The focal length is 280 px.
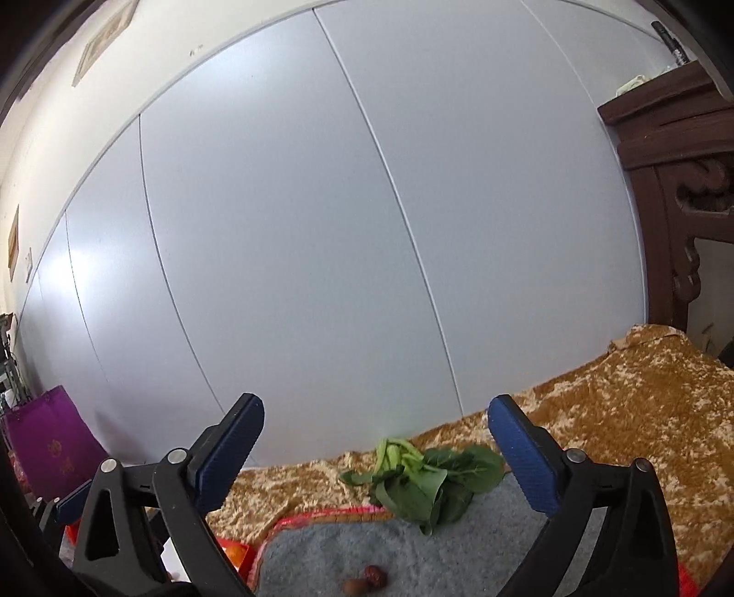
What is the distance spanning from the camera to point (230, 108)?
0.307m

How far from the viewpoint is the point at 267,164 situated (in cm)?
32.9

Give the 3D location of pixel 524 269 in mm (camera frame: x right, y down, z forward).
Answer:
(203, -62, 343)

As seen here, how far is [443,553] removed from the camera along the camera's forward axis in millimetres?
201

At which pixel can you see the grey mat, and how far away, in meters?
[321, 546], 0.245 meters

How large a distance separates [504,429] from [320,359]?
12.88 inches

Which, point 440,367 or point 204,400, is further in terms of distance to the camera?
point 204,400

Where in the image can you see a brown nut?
(357, 587)

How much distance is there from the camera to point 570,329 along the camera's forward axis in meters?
0.358

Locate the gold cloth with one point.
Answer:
(619, 413)

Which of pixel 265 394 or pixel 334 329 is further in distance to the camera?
pixel 265 394

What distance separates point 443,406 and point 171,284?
479mm

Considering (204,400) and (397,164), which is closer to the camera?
(397,164)

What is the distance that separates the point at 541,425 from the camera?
311mm

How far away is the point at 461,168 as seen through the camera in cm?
31.8

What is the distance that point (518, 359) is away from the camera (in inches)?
14.75

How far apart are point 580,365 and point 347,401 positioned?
38.2 cm

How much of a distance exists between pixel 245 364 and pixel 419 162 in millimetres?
383

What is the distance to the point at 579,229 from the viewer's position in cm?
32.1

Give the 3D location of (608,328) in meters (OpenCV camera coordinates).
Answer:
(0.392, 0.022, 0.352)

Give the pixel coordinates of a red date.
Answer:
(375, 575)
